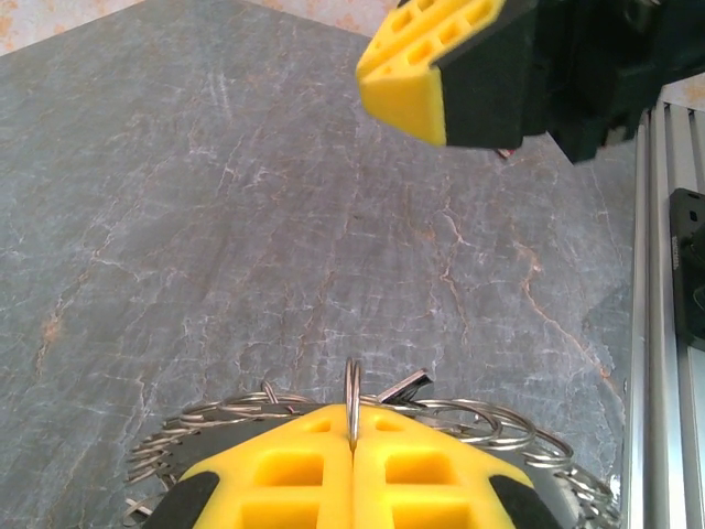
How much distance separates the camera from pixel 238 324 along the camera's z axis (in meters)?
0.297

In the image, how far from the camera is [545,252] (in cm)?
37.0

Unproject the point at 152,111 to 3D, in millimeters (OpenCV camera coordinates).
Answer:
(-204, -161, 452)

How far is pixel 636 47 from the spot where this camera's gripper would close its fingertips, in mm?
147

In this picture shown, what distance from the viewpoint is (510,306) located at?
328 millimetres

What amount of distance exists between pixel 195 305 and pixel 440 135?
0.689 feet

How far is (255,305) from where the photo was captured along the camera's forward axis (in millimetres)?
308

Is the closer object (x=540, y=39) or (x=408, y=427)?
(x=408, y=427)

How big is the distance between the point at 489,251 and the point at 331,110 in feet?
0.806

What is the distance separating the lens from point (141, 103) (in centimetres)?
46.1

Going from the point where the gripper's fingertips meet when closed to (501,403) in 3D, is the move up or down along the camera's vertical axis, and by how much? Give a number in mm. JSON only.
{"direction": "down", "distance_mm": 54}

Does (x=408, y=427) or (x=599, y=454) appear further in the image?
(x=599, y=454)

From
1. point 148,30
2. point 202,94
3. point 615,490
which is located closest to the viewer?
point 615,490

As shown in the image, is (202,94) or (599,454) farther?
(202,94)

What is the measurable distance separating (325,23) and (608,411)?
0.681 metres

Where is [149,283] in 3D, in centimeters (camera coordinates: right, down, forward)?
(-14.3, 1.3, 31.1)

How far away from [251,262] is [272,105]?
0.758ft

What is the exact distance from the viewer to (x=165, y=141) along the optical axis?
42.1 centimetres

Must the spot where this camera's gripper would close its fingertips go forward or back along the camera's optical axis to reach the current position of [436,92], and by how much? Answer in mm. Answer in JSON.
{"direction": "forward", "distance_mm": 65}

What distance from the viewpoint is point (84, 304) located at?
295 millimetres

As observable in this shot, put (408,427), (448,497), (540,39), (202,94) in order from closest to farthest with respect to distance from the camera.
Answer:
(448,497) → (408,427) → (540,39) → (202,94)

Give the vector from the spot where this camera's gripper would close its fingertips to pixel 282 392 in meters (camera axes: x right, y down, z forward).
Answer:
(-0.041, 0.044, 0.175)

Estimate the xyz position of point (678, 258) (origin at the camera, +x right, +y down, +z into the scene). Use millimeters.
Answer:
(286, -6, 371)

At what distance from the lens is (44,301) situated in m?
0.294

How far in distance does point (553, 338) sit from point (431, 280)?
9.7 cm

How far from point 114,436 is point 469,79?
0.255m

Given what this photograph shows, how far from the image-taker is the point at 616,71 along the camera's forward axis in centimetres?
14.2
